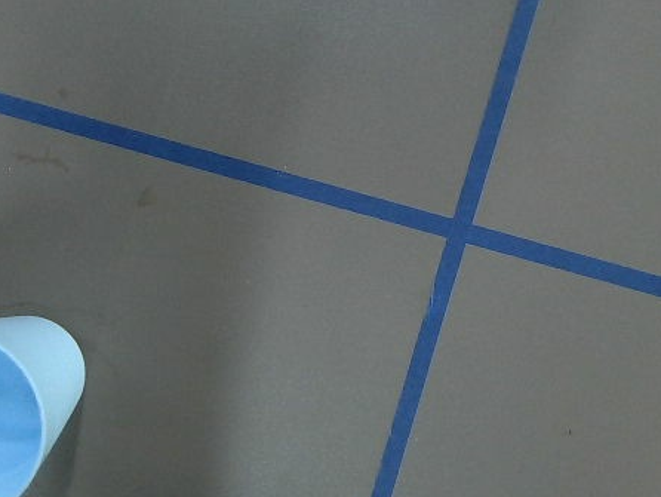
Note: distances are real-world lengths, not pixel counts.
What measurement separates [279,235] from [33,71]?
0.14 metres

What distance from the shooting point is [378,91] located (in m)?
0.34

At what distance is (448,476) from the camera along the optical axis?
0.35m

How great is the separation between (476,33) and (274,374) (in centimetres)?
19.6

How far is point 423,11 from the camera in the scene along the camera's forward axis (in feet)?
1.09

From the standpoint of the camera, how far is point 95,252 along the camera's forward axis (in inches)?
13.25

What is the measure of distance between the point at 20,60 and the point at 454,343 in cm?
25.7

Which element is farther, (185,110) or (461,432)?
(461,432)

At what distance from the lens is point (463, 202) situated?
1.120 feet

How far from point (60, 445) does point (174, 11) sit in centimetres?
22.5

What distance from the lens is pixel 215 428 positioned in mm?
347

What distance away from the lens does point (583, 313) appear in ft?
1.15

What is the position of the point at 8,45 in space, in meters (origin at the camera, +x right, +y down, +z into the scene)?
(-0.158, -0.100, 0.325)

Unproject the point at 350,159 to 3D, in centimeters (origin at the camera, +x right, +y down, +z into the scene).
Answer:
(1.0, -4.4, 33.7)

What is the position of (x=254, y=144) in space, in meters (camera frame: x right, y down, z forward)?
(-0.038, -0.051, 0.335)

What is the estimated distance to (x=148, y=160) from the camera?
1.093 feet

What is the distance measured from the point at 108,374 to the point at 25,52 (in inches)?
6.49

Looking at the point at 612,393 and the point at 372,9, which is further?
the point at 612,393

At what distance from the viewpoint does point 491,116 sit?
338 millimetres

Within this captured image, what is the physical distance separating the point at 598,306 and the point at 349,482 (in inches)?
6.04
